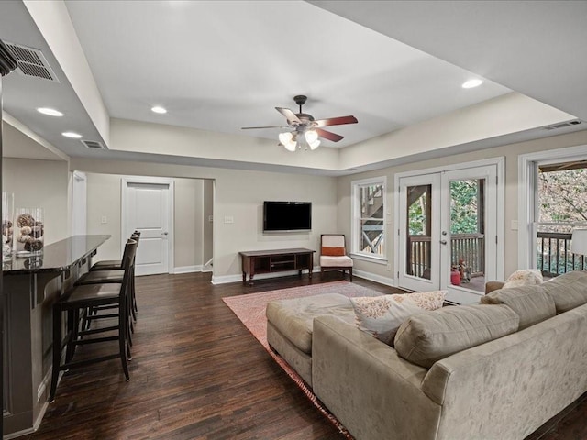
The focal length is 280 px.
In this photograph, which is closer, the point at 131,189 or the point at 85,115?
the point at 85,115

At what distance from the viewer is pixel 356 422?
1579 mm

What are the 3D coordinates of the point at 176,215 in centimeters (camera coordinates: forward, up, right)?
(629, 9, -260)

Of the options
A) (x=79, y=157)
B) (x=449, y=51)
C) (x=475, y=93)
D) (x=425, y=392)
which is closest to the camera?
(x=425, y=392)

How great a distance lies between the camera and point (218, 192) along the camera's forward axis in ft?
17.7

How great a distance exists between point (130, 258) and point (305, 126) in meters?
2.26

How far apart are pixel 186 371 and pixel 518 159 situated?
4.34m

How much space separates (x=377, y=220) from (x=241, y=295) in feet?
9.85

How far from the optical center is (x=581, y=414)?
1892 mm

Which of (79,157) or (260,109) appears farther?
(79,157)

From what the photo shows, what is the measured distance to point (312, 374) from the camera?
2018 mm

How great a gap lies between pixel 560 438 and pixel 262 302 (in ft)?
10.8

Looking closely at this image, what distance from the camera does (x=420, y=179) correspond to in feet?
15.4

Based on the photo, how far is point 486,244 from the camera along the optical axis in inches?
152

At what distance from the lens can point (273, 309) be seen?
8.54 feet

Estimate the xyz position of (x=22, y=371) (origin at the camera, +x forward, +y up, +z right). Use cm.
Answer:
(176, -94, -168)

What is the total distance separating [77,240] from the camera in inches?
129

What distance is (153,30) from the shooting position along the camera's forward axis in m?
2.10

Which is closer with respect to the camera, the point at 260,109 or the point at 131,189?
the point at 260,109

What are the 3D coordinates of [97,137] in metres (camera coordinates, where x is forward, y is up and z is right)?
(3.29, 0.95, -2.27)

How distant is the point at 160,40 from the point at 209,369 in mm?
2732

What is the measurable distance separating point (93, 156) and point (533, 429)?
5620 millimetres

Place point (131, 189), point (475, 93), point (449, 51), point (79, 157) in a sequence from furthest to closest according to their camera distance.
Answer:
1. point (131, 189)
2. point (79, 157)
3. point (475, 93)
4. point (449, 51)
